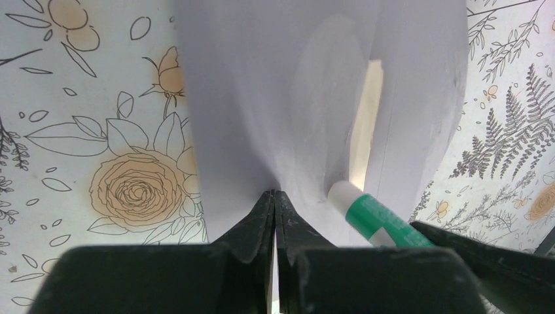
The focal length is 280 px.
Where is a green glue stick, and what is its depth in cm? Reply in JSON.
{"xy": [384, 229], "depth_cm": 13.2}
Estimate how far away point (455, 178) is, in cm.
20.9
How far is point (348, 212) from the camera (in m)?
0.147
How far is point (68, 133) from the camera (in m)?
0.107
